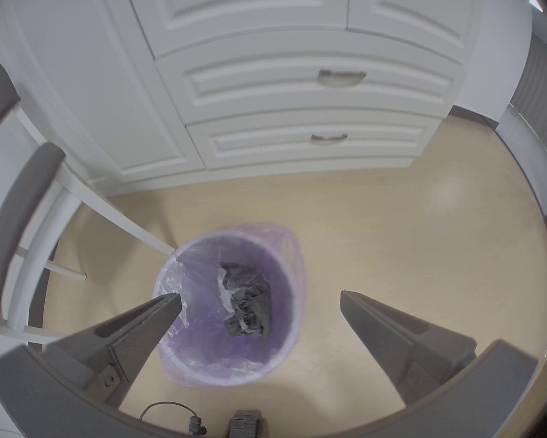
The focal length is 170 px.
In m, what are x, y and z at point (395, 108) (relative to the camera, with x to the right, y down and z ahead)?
(0.342, -0.294, 0.367)

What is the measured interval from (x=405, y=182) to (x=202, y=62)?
0.767m

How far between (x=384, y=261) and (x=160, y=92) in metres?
0.749

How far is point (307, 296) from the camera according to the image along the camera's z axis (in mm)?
442

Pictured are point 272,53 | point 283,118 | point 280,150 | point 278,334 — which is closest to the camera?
point 278,334

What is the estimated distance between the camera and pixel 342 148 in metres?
0.517

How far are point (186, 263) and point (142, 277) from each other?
0.370m

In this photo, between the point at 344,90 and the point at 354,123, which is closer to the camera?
the point at 344,90

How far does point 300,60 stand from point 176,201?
606 mm

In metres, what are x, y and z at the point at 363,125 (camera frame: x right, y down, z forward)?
(0.265, -0.264, 0.433)

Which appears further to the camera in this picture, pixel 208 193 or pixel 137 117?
pixel 208 193

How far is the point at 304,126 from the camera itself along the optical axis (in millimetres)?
438

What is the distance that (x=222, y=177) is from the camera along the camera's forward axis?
61.3 centimetres

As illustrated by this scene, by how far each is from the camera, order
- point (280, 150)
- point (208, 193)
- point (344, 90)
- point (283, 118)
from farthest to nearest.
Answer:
point (208, 193) > point (280, 150) > point (283, 118) > point (344, 90)

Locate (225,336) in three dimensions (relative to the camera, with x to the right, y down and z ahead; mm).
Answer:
(-87, 227, 289)

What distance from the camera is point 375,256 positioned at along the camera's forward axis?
47.5 centimetres

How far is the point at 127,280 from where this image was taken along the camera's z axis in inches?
18.25

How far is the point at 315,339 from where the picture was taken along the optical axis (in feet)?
1.280

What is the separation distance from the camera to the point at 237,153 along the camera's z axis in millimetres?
509

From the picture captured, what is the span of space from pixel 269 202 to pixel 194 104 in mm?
367

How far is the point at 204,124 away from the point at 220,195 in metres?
0.263

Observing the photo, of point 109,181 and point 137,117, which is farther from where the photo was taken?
point 109,181

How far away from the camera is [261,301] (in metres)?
0.248
